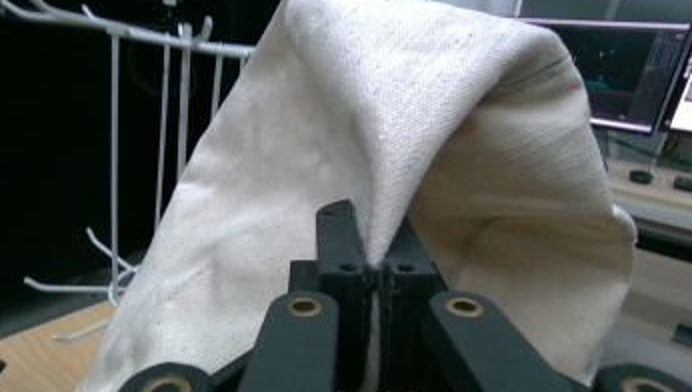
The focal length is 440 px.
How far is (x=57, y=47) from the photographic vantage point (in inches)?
48.65

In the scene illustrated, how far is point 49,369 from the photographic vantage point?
49.8cm

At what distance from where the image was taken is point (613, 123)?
1.551 metres

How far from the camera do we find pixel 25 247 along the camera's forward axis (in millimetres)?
1361

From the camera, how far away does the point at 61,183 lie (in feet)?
4.544

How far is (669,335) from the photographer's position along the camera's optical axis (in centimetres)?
126.3

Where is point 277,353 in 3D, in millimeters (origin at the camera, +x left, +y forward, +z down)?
(10, 59, 22)

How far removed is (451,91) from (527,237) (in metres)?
0.084

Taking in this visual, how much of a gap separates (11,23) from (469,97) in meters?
1.452

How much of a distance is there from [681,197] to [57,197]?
189.9 centimetres

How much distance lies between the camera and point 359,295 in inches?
3.18

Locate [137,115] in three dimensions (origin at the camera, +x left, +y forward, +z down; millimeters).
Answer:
(767, 1553, -297)

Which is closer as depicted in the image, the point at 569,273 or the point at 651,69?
the point at 569,273

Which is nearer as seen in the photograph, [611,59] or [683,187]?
[683,187]

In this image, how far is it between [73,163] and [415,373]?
1.614 m

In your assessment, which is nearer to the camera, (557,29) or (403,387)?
(403,387)

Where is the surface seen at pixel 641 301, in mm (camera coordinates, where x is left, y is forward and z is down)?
(-848, 1289, 304)

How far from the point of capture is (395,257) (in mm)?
87

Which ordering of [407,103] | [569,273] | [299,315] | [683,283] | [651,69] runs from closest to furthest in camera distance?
[299,315]
[407,103]
[569,273]
[683,283]
[651,69]

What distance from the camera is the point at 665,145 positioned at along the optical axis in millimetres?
1681

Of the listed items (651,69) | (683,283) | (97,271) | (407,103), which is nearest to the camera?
(407,103)

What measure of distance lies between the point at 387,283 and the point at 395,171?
2.5 cm

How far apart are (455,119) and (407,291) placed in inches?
1.65
